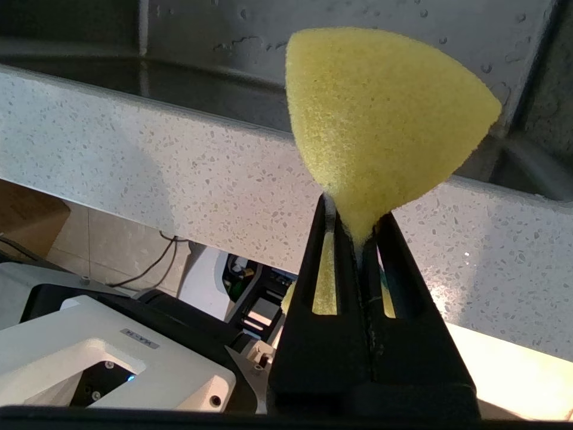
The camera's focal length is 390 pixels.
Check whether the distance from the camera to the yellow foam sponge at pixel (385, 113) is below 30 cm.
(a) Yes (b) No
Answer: a
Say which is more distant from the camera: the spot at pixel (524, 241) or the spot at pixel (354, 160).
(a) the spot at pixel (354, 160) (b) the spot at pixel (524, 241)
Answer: b
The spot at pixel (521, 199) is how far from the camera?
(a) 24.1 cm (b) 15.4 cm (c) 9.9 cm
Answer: a
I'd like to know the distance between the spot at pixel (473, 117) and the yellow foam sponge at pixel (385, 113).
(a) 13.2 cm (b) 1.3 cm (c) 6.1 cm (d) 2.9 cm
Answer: d
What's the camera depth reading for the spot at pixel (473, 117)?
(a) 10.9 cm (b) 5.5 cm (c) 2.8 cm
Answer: a
